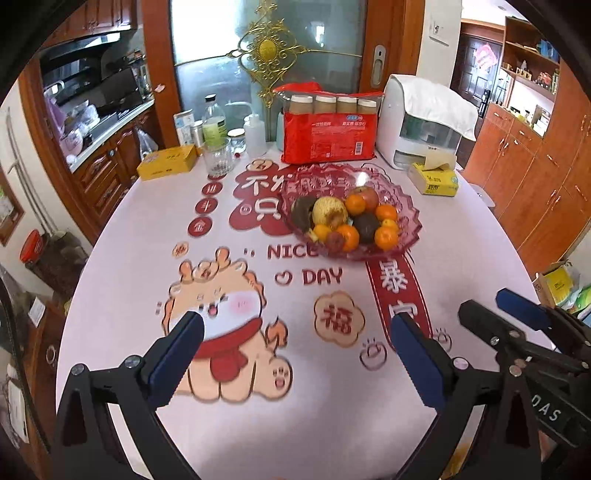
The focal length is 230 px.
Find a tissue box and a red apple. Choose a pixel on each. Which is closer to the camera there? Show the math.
Tissue box: at (438, 180), depth ~ 51.7 cm
Red apple: at (372, 200), depth ~ 42.6 cm
Depths: 42.6 < 51.7
Closer: red apple
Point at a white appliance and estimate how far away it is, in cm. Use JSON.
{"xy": [423, 115], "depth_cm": 44.4}
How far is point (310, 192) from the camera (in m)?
0.475
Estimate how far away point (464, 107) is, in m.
0.430
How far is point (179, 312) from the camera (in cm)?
33.0
